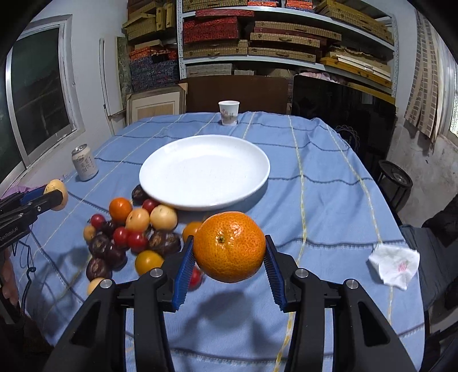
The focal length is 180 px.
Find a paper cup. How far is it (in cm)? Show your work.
Pixel: (229, 112)
Opposite edges: (220, 113), (238, 113)
Apparent size = 238 - 220 = 18 px
True size ≈ 6.0 cm
Distance = focal length × true size / apparent size = 180 × 6.0 / 18 = 60.0 cm
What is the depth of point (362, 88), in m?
0.916
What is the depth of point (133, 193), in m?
0.293
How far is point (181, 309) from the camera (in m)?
0.165
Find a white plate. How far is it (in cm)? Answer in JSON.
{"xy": [204, 172], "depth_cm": 35.7}
